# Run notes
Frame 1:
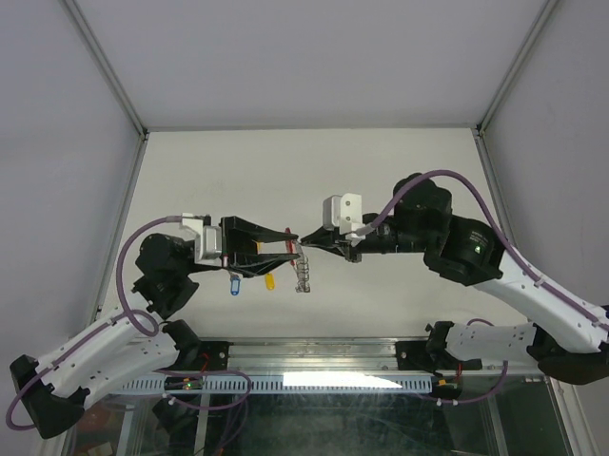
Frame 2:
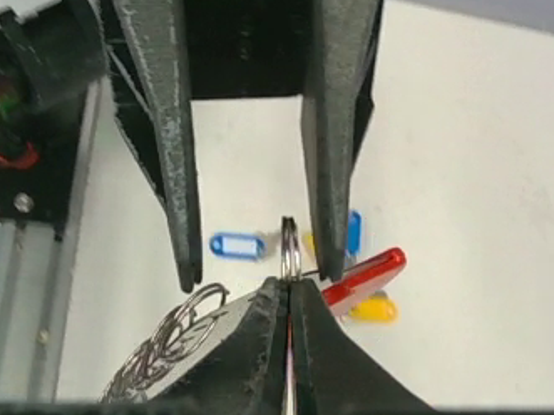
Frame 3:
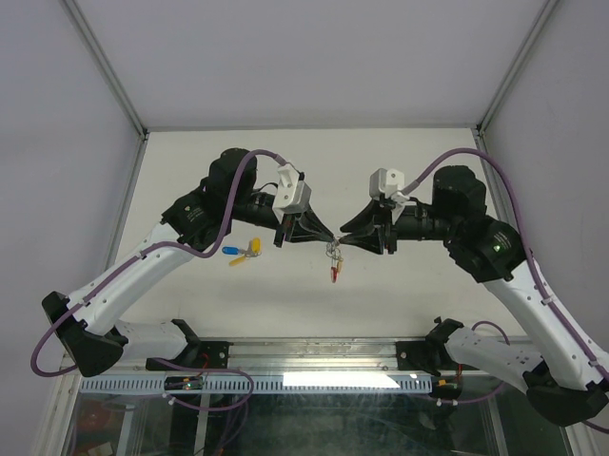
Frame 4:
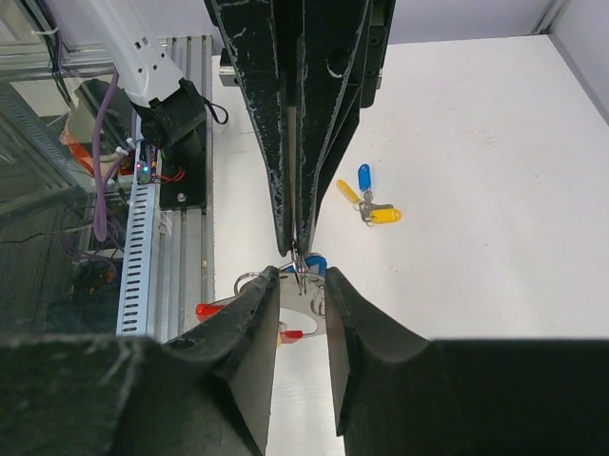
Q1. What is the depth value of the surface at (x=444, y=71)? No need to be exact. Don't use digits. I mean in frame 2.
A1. seventy-five centimetres

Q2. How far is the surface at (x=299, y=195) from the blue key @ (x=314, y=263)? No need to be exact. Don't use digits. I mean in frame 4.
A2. four centimetres

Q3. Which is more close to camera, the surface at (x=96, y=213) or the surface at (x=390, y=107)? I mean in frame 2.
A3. the surface at (x=96, y=213)

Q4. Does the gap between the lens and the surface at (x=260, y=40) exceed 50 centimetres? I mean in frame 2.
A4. no

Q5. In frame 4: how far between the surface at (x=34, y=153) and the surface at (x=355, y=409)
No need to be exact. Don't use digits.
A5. one hundred thirteen centimetres

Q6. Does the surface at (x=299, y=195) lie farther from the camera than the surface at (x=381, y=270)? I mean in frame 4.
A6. no

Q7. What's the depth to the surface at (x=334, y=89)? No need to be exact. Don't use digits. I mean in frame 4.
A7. thirteen centimetres

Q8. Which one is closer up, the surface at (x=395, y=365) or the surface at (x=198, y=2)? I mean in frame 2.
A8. the surface at (x=198, y=2)

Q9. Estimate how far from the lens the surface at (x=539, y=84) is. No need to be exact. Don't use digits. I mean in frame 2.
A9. seventy-eight centimetres

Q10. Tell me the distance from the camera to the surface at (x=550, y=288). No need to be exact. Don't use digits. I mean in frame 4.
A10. fifty-one centimetres

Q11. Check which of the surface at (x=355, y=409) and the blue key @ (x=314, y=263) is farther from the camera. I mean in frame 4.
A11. the blue key @ (x=314, y=263)

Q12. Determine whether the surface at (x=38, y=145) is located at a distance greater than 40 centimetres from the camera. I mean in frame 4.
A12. yes

